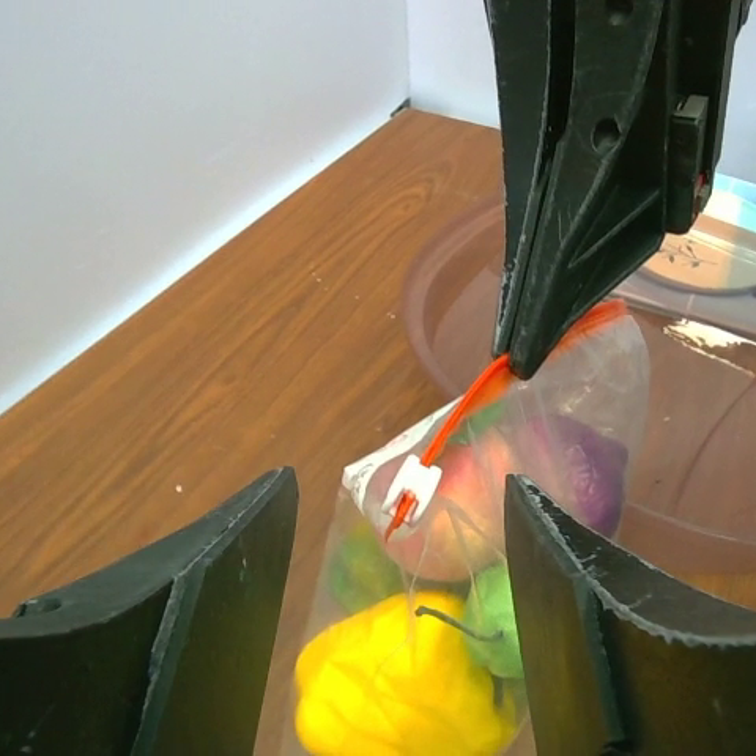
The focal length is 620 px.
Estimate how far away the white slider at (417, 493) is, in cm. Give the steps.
Physical size ≈ 1.4 cm
Endpoints: (394, 481), (430, 500)
Size in pixels = sqrt((430 - 394)^2 + (500 - 481)^2) = 41 px
Distance = focal length * physical size / size in pixels = 620 * 1.4 / 41 = 21.2 cm
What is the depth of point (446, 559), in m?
0.23
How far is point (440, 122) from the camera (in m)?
0.95
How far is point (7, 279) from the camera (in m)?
0.54
